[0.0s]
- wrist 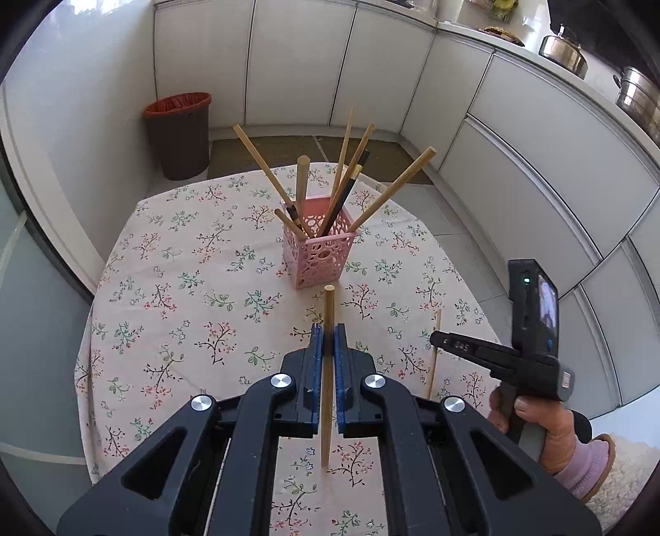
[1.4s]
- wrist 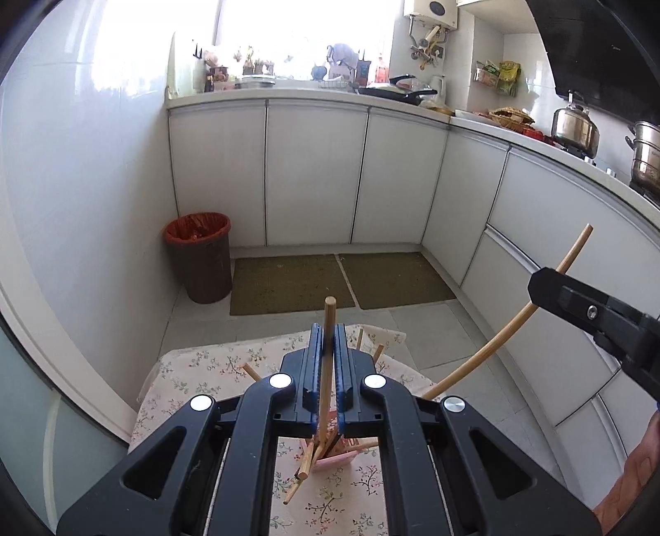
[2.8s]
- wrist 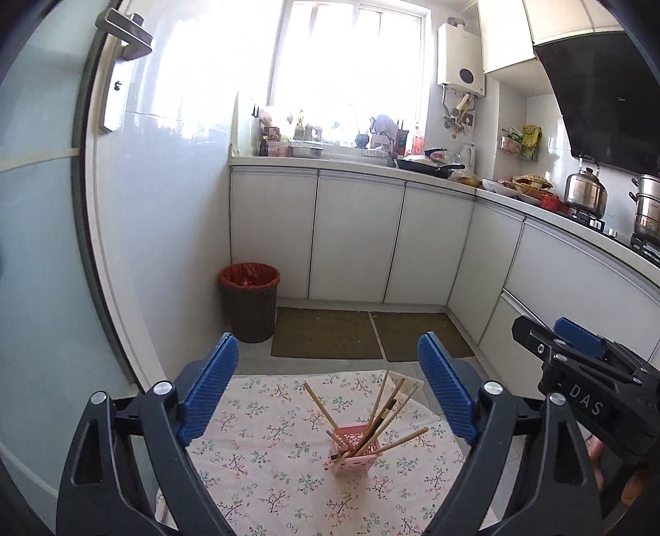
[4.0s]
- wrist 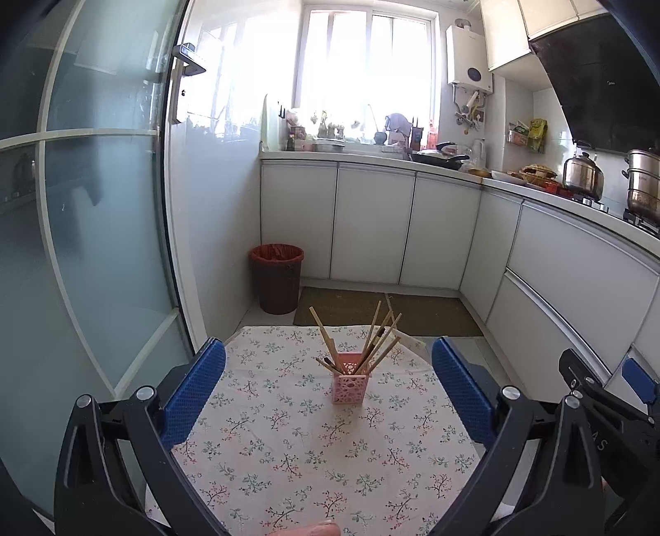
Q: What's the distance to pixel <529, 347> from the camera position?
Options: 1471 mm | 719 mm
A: 719 mm
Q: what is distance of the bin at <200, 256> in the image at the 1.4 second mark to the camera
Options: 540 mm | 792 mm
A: 792 mm
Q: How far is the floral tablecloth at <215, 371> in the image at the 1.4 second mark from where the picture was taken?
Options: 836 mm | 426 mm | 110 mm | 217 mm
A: 426 mm
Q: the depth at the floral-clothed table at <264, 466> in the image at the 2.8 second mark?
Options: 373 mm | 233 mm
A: 373 mm
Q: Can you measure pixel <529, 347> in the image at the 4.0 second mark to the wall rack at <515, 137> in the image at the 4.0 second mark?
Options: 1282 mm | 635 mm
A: 1282 mm
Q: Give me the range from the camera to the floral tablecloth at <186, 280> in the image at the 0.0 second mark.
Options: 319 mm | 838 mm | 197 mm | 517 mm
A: 319 mm
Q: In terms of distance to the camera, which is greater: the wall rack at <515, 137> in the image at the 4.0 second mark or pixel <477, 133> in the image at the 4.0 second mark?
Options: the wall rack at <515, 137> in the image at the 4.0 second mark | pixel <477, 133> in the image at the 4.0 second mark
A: pixel <477, 133> in the image at the 4.0 second mark
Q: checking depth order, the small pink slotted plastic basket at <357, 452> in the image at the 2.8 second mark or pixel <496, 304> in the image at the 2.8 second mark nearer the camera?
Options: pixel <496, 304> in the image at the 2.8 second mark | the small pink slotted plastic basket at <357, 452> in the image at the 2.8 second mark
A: the small pink slotted plastic basket at <357, 452> in the image at the 2.8 second mark
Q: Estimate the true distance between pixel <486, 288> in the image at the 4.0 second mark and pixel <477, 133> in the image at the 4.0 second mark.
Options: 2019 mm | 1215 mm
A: 1215 mm
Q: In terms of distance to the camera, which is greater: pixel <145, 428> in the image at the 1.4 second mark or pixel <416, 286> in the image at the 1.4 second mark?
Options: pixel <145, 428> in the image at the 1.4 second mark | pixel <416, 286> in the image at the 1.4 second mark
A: pixel <416, 286> in the image at the 1.4 second mark
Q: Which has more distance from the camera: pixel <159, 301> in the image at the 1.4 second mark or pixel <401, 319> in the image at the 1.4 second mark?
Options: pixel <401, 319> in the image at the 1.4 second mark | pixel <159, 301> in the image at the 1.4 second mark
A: pixel <401, 319> in the image at the 1.4 second mark
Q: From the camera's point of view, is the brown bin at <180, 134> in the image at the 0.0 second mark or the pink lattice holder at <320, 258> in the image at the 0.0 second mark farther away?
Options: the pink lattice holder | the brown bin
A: the brown bin
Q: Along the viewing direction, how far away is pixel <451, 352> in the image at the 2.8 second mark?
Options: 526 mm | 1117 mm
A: 1117 mm
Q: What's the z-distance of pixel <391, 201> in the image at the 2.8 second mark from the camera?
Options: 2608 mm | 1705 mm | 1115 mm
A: 1115 mm
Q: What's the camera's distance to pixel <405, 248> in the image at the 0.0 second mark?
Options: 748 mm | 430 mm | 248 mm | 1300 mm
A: 430 mm
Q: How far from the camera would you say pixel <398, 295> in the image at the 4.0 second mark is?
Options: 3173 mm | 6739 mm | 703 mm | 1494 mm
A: 1494 mm
